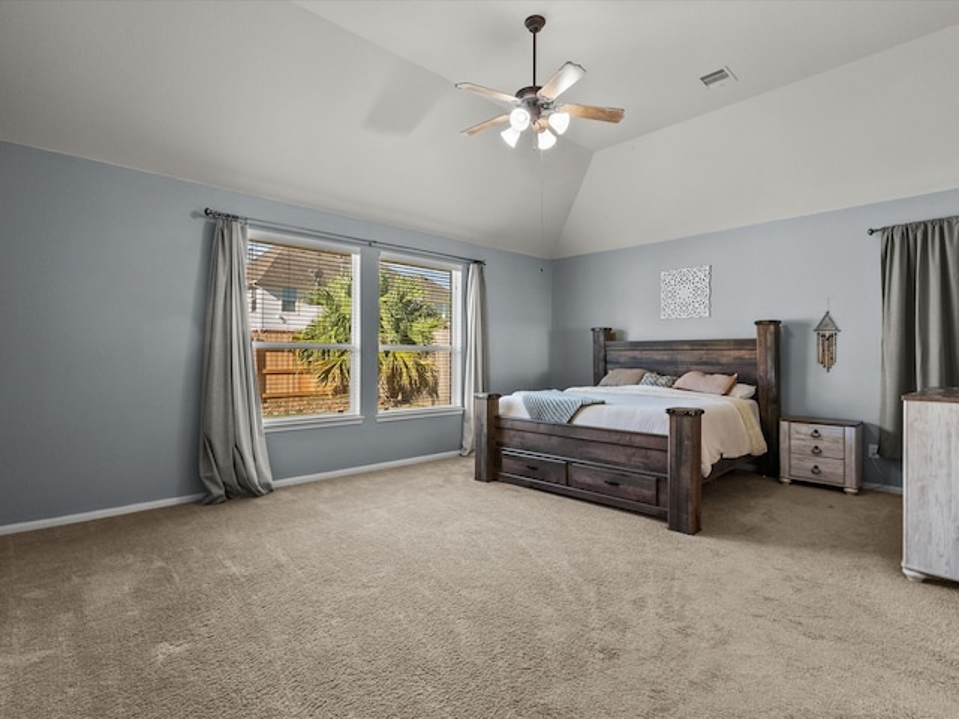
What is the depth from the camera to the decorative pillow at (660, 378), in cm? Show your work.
Opposite edges: (641, 378), (675, 381)
Actual span across the view ≈ 36.0 cm
Span in the image = √((675 − 641)² + (381 − 378)²) = 34 px
Focal length ≈ 500 px
Distance = focal length × actual span ÷ span in the image = 500 × 36.0 ÷ 34 = 529.4 cm
